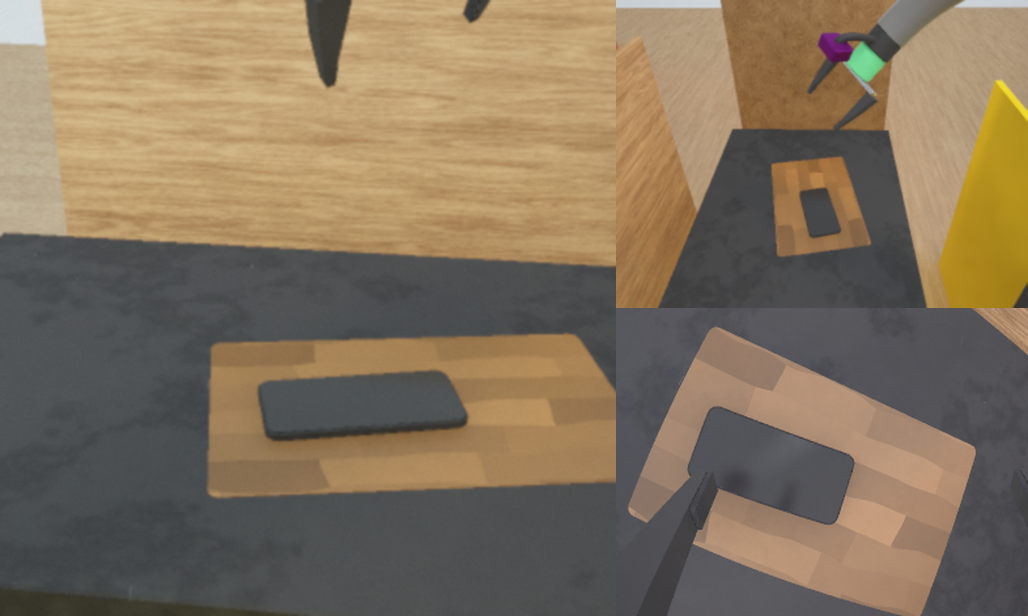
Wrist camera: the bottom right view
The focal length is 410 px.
**Question:** Say the depth of point <928, 317>. Report lengths in m. No need to be exact.
**Answer:** Around 0.45m.

**Question:** Checking: how far is point <798, 368> from the phone at <772, 466>, in m? No need to be exact.
**Answer:** Around 0.10m.

**Question:** Please report the distance between the lens and the phone at <772, 466>. Report lengths in m. No need to be exact.
**Answer:** Around 0.40m.

**Question:** Now find how far point <992, 384> is from point <624, 389>. Report lengths in m. No need to be exact.
**Answer:** Around 0.41m.

**Question:** In this picture, how far from the camera is point <992, 384>, in m? No need to be exact.
**Answer:** Around 0.46m.

**Question:** Find the depth of point <964, 488>. Report lengths in m. No need to be exact.
**Answer:** Around 0.45m.

**Question:** Tell me how far into the scene point <879, 418> sits, measured from the camera. Report lengths in m. No need to be exact.
**Answer:** Around 0.43m.

